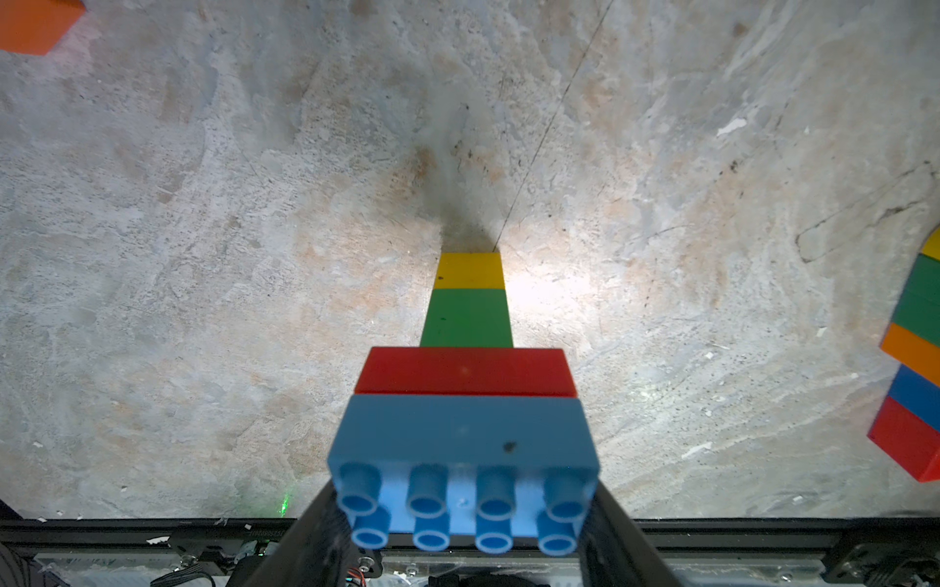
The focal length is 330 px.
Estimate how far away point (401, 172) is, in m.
0.16
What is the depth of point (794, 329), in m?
0.19
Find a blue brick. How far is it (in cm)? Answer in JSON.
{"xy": [422, 453], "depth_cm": 7.7}
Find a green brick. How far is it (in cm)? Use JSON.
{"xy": [468, 314], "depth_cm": 13.1}
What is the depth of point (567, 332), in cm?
19.6
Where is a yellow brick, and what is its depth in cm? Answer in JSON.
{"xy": [465, 270], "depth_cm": 15.9}
